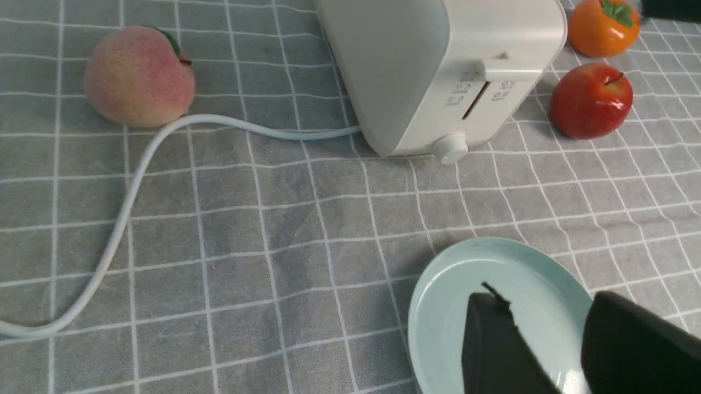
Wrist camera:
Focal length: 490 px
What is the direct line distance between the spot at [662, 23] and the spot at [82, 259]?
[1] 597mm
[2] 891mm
2
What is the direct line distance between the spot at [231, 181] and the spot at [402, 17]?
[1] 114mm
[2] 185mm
2
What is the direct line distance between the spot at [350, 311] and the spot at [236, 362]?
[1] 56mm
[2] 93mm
2
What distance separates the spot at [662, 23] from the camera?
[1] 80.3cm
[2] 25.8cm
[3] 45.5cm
1
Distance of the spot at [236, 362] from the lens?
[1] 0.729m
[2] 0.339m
2
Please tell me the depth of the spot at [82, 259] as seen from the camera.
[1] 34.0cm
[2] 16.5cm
1
